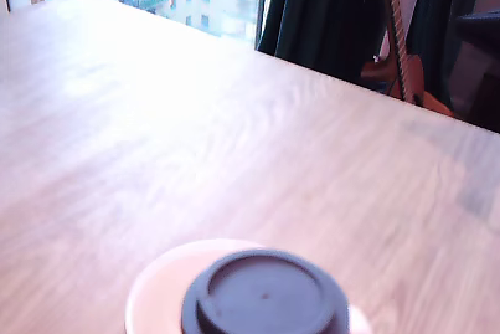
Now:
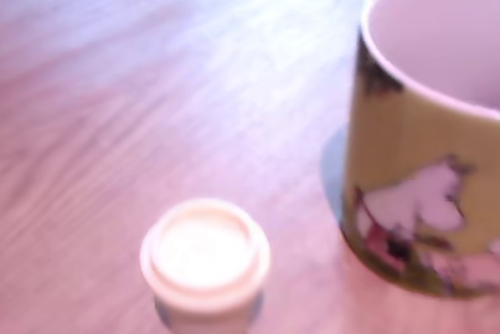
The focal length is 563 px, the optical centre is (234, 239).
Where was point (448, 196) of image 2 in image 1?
out of view
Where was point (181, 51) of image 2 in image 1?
[17, 255]
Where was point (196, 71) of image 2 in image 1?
[30, 276]
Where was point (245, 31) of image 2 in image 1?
[75, 230]
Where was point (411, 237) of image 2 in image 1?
out of view
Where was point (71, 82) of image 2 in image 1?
out of view
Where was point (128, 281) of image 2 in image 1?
out of view
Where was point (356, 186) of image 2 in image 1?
out of view
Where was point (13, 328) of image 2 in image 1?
out of view
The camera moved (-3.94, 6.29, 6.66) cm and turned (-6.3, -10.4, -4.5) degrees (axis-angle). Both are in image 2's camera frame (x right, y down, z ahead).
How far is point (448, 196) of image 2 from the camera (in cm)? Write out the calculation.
In image 1: out of view, so can't triangulate
Depth ~ 15.8 cm
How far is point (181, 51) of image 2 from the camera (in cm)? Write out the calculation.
In image 1: (17, 255)
Lens distortion: small
Without the rotation = (17, 255) rotated by (6.3, 10.4, 4.5) degrees = (129, 181)
Disparity in y = 181 - 51 = 130 px
Pixels from centre = 181 - 239 = -58 px
Depth = (focal length * move down - pixels from centre * move ahead) / disparity = (563 * 6.29 - (-58) * 6.66) / 130 = (3541.27 - (-386.28)) / 130 = 3927.55 / 130 = 30.2 cm
